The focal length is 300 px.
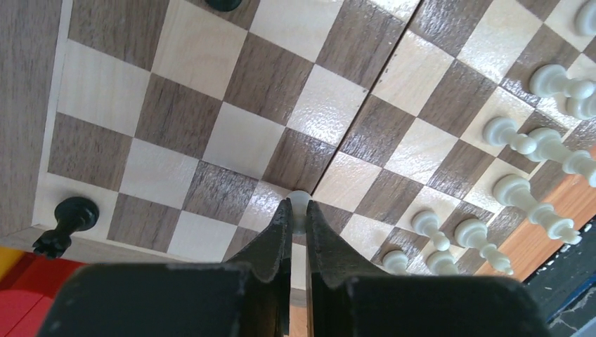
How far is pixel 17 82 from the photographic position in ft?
0.38

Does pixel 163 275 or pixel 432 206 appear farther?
pixel 432 206

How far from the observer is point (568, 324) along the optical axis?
311 mm

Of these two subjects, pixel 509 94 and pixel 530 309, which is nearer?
pixel 530 309

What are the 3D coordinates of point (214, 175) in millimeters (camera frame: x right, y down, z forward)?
(-43, 2, 147)

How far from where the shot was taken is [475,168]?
170 millimetres

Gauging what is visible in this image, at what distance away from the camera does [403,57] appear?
13.3 cm

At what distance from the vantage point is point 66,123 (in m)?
0.13

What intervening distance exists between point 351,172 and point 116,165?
112mm

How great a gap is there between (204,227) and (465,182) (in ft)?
0.49

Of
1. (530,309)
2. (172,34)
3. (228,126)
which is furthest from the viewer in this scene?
(228,126)

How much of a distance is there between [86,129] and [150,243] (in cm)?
6.6

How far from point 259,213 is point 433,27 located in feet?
0.39

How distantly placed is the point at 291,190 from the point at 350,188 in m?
0.03

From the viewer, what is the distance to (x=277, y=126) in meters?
0.14

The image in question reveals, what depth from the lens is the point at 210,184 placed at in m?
0.15

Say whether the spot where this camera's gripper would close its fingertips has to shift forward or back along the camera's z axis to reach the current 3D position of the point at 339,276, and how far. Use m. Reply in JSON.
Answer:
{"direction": "back", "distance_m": 0.082}

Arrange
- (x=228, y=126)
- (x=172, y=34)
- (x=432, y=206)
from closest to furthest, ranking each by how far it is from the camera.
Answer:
1. (x=172, y=34)
2. (x=228, y=126)
3. (x=432, y=206)

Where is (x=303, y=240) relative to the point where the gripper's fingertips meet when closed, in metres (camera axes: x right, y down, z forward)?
(0.001, 0.022, 0.024)

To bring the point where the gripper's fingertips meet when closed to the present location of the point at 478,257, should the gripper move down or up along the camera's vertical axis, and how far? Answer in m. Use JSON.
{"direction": "down", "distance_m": 0.042}

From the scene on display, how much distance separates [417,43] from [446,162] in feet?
0.22

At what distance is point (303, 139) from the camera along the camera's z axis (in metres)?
0.14

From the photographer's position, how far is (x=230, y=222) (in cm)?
16.2

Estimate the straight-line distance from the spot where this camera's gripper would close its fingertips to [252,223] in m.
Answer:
0.03

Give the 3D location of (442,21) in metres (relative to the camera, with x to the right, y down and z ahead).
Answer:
(0.059, -0.064, 0.128)

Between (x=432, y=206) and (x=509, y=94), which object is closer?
(x=509, y=94)

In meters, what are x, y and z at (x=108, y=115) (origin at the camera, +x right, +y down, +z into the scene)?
(-0.082, -0.024, 0.127)
